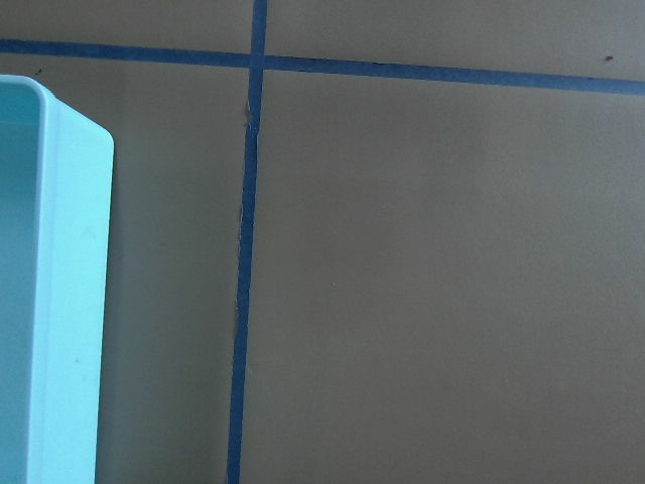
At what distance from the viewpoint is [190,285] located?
0.354 m

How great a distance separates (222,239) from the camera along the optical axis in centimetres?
35.3

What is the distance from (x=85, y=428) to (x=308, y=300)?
17.9cm

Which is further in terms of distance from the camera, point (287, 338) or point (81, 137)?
point (287, 338)

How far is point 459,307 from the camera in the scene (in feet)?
1.174

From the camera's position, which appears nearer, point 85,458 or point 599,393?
point 85,458

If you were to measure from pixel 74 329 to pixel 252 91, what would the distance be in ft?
0.671

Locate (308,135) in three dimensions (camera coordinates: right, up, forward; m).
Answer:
(-0.011, 0.079, 0.350)

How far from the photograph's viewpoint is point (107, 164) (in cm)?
32.9

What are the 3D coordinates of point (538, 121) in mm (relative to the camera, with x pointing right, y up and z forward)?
(162, 90, 352)

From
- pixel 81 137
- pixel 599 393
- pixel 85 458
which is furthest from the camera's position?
pixel 599 393

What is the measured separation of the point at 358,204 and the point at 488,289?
0.392 ft

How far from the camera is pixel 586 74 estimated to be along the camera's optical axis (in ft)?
1.151

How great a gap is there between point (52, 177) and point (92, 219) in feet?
0.204

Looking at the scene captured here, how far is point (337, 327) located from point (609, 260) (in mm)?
215

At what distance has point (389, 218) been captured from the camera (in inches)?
13.94

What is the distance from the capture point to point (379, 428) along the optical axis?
362 mm

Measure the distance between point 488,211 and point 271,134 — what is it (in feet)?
0.571

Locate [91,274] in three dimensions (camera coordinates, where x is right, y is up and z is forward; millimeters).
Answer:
(-157, -23, 314)

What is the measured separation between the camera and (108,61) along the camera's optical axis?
346mm

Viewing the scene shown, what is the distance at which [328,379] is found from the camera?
0.359 metres

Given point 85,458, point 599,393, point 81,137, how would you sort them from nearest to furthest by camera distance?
point 81,137
point 85,458
point 599,393
